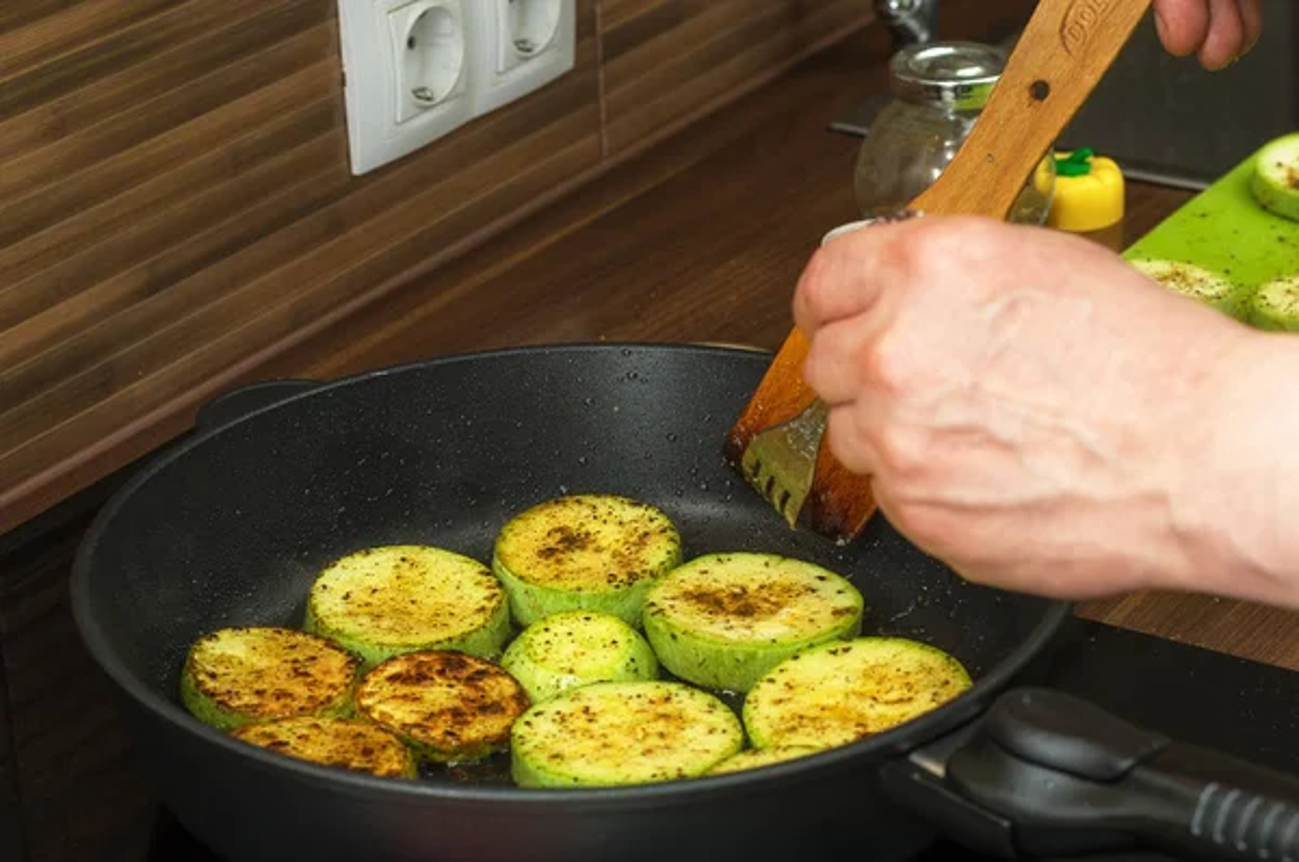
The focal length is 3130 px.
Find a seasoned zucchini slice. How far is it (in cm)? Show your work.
Position in the image: (622, 735)
Edges: (512, 746), (741, 726)
Size in the image = sqrt((741 - 512)^2 + (746 - 726)^2) = 230 px
Real size ≈ 7.2 cm
Distance = focal length * real size / size in the image = 3130 * 7.2 / 230 = 98.0 cm
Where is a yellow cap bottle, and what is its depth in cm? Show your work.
Position in the image: (1085, 193)
Edges: (1079, 232), (1092, 152)
Size in the image = sqrt((1092 - 1079)^2 + (232 - 152)^2) = 81 px
Real size ≈ 3.5 cm
Distance = focal length * real size / size in the image = 3130 * 3.5 / 81 = 135.2 cm
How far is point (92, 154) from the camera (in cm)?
112.6
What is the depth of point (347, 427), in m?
1.11
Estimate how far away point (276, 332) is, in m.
1.23
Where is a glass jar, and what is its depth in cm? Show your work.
Position in the image: (936, 128)
Edges: (888, 213), (979, 44)
Size in the image = sqrt((979 - 888)^2 + (213 - 44)^2) = 192 px
Real size ≈ 7.9 cm
Distance = focal length * real size / size in the image = 3130 * 7.9 / 192 = 128.8 cm
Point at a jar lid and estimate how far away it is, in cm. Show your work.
Position in the image: (947, 74)
Edges: (890, 76), (1001, 72)
Size in the image = sqrt((1001 - 890)^2 + (76 - 72)^2) = 111 px
Real size ≈ 4.5 cm
Distance = focal length * real size / size in the image = 3130 * 4.5 / 111 = 126.9 cm
